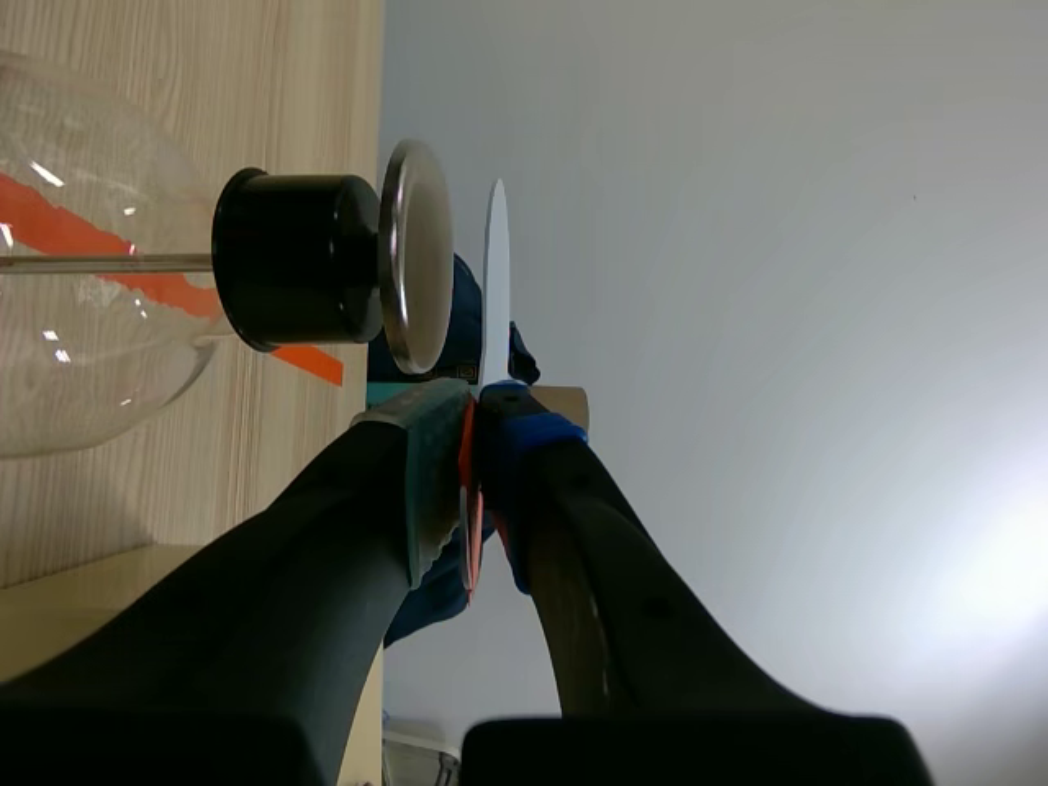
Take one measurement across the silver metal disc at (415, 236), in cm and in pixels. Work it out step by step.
Actual size ≈ 4.9 cm
Edge pixels: (415, 140), (415, 372)
Apparent size = 372 - 140 = 232 px
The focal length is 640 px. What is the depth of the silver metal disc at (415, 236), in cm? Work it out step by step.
Depth = focal length · actual size / apparent size = 640 · 4.9 / 232 = 13.5 cm
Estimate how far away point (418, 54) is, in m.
0.927
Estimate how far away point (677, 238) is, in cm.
106.9
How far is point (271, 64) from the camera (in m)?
0.398
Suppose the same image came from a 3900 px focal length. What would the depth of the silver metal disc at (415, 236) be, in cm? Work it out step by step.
Depth = focal length · actual size / apparent size = 3900 · 4.9 / 232 = 82.4 cm
